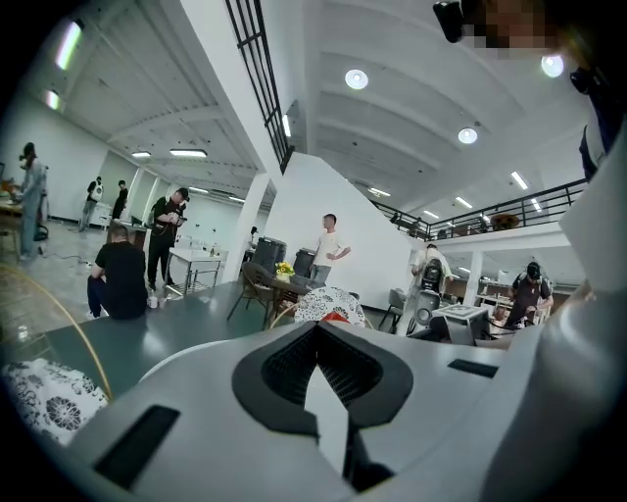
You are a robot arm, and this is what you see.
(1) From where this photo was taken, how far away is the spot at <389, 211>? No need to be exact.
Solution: 5.5 metres
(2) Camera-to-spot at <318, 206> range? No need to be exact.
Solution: 3.4 metres
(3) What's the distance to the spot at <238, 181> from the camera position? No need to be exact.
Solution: 3.9 metres
